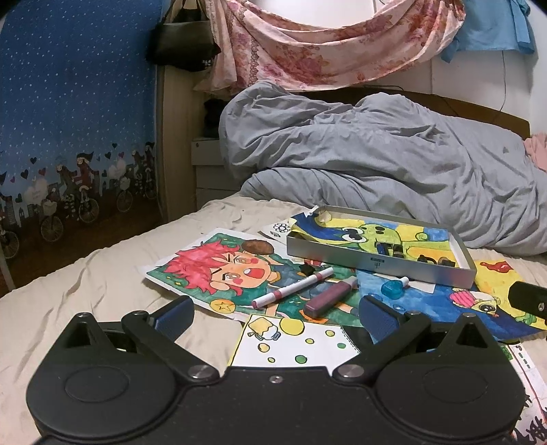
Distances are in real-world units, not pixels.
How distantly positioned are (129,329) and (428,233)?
0.63 m

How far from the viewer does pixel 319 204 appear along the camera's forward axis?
0.74 metres

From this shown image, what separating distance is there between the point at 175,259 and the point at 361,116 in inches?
30.02

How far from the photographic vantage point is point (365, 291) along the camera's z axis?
360 mm

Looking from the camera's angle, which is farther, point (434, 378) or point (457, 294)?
point (457, 294)

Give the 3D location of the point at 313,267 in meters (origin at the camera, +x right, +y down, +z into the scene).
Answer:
(0.056, 0.051, 0.400)

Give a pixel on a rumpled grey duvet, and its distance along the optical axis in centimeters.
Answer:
(393,164), 61.8 centimeters

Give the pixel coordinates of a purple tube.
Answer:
(330, 297)

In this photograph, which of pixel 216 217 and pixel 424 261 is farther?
pixel 216 217

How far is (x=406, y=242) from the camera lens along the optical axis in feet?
1.71

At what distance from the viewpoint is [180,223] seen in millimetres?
610

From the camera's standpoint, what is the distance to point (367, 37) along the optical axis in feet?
3.01

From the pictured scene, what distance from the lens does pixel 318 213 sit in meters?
0.62

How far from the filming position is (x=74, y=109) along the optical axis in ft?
1.90

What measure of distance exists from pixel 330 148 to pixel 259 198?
28.6cm

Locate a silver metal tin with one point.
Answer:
(373, 264)

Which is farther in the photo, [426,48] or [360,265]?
[426,48]

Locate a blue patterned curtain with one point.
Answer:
[68, 103]

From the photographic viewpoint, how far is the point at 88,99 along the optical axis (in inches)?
24.33

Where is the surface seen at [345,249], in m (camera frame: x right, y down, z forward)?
(0.113, 0.023, 0.415)

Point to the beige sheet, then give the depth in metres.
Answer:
(85, 284), 0.313 metres

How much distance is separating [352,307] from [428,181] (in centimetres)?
44.9
